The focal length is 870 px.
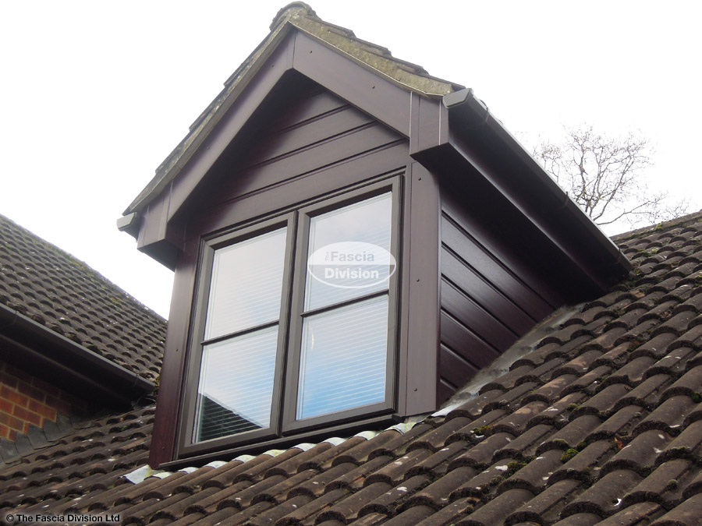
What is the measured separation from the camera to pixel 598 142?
15391 millimetres

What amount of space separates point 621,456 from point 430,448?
100 centimetres

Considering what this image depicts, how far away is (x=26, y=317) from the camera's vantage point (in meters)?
6.63

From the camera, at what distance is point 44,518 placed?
4.40m

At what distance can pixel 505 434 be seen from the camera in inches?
138

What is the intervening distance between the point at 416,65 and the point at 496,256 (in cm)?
123

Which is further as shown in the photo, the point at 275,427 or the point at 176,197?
the point at 176,197

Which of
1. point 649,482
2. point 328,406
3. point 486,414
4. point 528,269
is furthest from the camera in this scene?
point 528,269

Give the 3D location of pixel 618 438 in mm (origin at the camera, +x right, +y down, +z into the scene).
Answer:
(948, 623, 3076)

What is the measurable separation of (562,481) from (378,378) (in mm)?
1741

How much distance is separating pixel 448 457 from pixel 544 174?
7.11 feet

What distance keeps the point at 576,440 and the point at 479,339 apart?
5.39ft

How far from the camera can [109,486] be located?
4863 mm

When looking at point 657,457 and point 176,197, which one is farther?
point 176,197

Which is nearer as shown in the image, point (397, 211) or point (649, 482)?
point (649, 482)

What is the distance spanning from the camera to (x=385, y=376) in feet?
14.5

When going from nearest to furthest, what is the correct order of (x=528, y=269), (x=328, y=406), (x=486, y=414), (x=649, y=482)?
(x=649, y=482)
(x=486, y=414)
(x=328, y=406)
(x=528, y=269)

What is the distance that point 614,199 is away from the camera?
555 inches

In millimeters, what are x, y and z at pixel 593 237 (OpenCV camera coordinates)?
(1503, -159, 5363)

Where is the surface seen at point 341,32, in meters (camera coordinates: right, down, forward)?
(-0.06, -1.50, 5.62)

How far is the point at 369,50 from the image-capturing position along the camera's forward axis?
538cm

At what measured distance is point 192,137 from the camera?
604 centimetres

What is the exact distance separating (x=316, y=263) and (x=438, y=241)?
84 cm
